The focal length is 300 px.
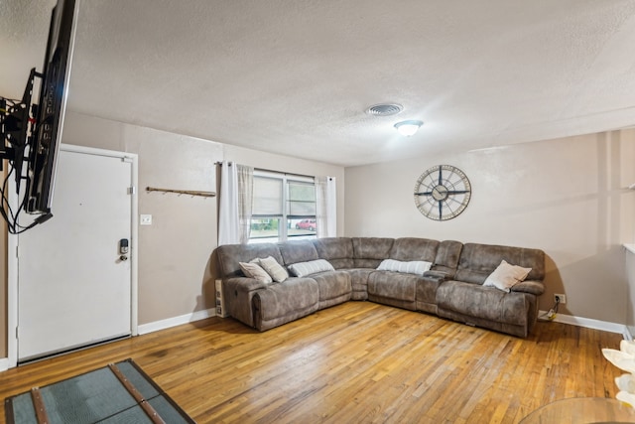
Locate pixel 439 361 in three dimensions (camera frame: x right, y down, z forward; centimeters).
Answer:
(111, 137, 273)

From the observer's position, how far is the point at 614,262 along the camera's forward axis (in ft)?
11.5

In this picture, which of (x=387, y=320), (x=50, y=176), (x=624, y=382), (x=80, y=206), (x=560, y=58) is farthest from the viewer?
(x=387, y=320)

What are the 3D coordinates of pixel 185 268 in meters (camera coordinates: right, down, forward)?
(-1.66, 0.71, 3.74)

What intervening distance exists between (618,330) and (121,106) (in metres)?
5.79

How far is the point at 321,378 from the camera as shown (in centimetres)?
244

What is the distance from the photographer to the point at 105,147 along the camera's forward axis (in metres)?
3.15

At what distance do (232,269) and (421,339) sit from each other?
2435 mm

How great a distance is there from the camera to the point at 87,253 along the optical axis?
3.02m

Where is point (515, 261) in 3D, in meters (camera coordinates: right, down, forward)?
(2.57, 0.64, 3.88)

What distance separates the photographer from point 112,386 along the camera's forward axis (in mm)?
2234

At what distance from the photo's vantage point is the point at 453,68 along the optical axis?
6.65 feet

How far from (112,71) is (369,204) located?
4.52 metres

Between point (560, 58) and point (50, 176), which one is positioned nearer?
point (50, 176)

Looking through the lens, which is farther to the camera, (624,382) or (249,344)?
(249,344)

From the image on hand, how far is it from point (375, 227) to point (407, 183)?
104 cm

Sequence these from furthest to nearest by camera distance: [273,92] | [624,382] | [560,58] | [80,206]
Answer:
[80,206]
[273,92]
[560,58]
[624,382]

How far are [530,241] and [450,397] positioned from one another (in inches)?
111

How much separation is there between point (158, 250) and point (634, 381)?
385 centimetres

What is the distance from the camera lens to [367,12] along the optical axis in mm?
1496

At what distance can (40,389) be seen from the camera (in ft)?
7.23

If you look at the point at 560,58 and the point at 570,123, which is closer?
the point at 560,58

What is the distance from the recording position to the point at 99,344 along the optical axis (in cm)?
308
